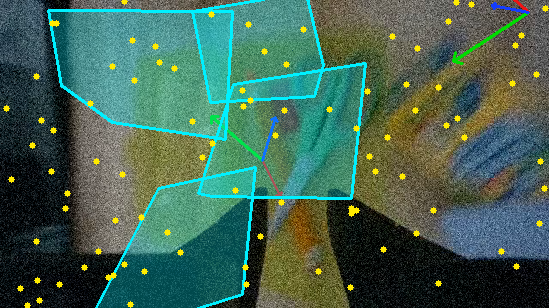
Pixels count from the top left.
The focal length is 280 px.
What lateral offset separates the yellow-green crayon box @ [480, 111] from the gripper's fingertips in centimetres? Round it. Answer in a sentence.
Centering the tool tip on the yellow-green crayon box @ [480, 111] calls for a sideways translation of 12 cm to the right.
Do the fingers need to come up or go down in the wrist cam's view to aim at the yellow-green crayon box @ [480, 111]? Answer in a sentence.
For pointing at the yellow-green crayon box @ [480, 111], the required shift in the wrist image is up.
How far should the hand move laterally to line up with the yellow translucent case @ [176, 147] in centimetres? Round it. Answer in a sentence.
The side offset from the fingertips to the yellow translucent case @ [176, 147] works out to 13 cm to the left.
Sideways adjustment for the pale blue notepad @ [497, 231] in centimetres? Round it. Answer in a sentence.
Relative to the jaws, the side-to-side position of the pale blue notepad @ [497, 231] is 13 cm to the right.
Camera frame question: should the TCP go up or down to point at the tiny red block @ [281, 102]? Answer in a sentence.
In the wrist camera image, pointing straight at the tiny red block @ [281, 102] requires the gripper to move up.
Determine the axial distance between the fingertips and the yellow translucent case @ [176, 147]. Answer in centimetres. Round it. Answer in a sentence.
Only counting the approach direction, the yellow translucent case @ [176, 147] is forward of the fingertip plane by 21 cm.
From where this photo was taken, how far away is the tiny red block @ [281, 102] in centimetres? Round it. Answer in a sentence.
The estimated depth of the tiny red block @ [281, 102] from the camera is 25 cm.
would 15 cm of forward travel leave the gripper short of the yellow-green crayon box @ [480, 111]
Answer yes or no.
No
